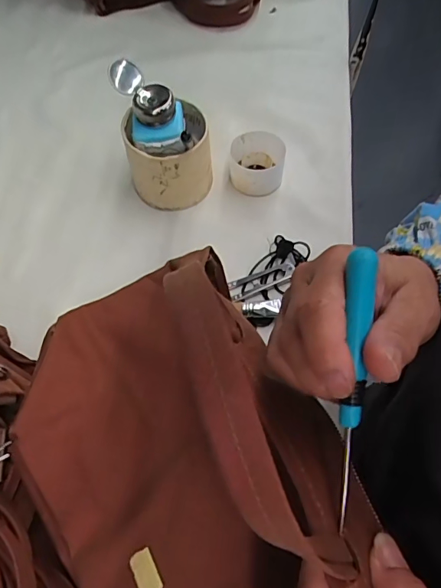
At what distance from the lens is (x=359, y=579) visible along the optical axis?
18.4 cm

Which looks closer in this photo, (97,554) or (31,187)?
(97,554)

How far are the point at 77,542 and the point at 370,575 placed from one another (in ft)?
0.656

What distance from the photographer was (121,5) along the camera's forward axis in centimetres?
63.7

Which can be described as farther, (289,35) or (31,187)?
(289,35)

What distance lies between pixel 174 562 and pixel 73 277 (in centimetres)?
28.0

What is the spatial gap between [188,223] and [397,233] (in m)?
0.251

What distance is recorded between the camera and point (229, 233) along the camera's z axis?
46.5 cm

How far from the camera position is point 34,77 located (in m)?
0.598

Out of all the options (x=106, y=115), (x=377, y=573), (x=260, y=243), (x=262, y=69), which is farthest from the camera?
(x=262, y=69)

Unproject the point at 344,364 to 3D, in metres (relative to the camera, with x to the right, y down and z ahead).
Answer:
(0.051, 0.029, 0.182)

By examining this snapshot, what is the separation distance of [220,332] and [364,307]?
7.4 cm

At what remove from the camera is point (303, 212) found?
1.586 feet

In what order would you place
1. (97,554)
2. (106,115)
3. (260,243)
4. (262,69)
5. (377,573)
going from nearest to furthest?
(377,573), (97,554), (260,243), (106,115), (262,69)

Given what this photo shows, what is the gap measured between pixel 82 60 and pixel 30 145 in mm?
178

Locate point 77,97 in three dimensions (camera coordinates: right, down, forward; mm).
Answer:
(-174, -240, 543)

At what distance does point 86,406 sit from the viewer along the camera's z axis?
0.306 metres

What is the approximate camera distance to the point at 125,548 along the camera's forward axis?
0.957 ft

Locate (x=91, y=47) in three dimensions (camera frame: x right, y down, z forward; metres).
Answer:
(-0.183, -0.349, 0.629)

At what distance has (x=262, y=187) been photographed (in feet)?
1.592

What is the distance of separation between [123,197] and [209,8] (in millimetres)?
316

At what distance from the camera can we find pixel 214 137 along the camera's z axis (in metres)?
0.497

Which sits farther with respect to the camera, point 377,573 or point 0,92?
point 0,92
